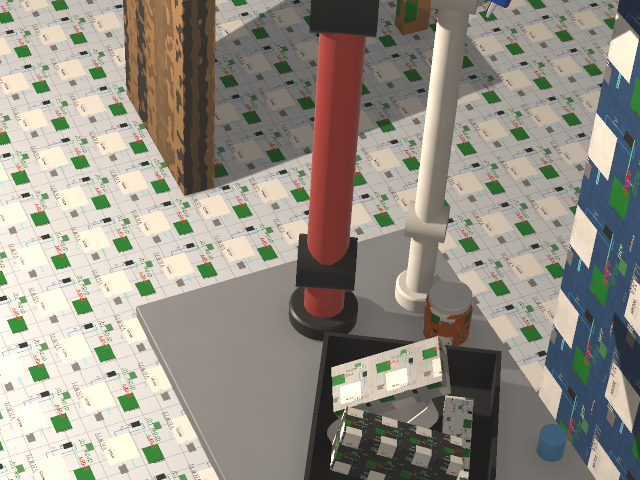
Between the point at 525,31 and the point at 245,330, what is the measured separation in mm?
2048

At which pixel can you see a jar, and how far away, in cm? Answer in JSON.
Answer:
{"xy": [448, 312], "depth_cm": 308.7}

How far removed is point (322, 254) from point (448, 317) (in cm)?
24.8

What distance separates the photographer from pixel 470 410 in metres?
3.004

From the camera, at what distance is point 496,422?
2.944m

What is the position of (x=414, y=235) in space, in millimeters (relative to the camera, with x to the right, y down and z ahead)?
(161, -8, 3090)

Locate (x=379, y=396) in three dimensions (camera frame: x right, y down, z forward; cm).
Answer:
(9.6, 25.2, 292.5)

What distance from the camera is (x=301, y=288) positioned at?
10.463ft

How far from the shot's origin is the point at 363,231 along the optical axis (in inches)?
172.12

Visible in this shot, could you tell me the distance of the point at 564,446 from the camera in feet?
9.752

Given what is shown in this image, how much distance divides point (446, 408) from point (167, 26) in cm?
149.9

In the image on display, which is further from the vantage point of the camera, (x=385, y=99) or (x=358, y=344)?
(x=385, y=99)

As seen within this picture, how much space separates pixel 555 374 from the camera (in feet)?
12.643

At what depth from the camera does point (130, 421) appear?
392.7 centimetres

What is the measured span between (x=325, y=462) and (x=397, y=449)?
0.661ft

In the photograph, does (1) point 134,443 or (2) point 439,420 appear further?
(1) point 134,443

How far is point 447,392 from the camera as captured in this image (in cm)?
291.6

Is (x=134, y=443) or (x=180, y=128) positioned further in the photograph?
(x=180, y=128)
